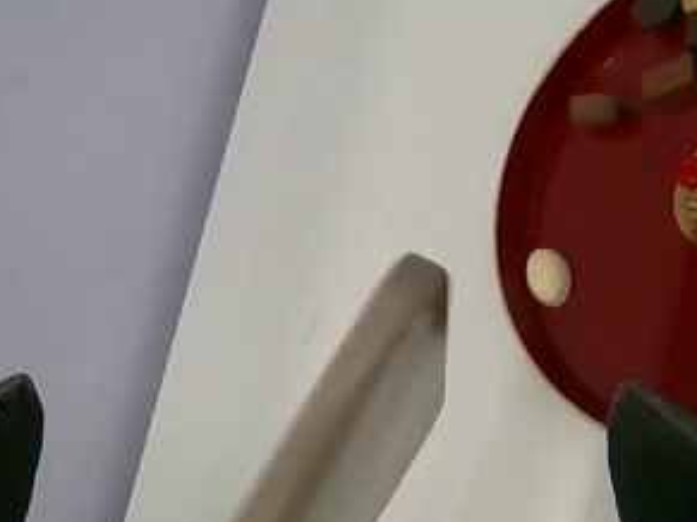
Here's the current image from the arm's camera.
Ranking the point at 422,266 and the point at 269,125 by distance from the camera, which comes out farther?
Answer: The point at 269,125
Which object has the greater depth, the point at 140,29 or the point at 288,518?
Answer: The point at 140,29
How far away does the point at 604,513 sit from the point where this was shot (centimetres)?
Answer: About 53.6 centimetres
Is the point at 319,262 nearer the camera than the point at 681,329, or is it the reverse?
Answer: The point at 681,329
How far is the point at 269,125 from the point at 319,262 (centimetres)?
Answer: About 17.0 centimetres
